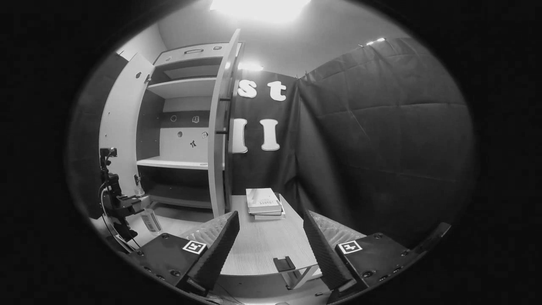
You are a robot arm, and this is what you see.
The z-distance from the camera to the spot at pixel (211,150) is twenty-nine centimetres.
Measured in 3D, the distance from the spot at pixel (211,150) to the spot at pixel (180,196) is fifty-five centimetres.
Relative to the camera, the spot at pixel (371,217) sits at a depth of fifty-three centimetres.
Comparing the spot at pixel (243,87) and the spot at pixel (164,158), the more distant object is the spot at pixel (243,87).
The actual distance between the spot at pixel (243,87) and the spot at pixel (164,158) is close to ninety-two centimetres.
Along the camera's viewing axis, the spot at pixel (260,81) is one hundred thirteen centimetres out.
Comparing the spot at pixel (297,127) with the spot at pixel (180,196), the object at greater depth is the spot at pixel (297,127).
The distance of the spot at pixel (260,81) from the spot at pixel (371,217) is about one hundred fifty-four centimetres.
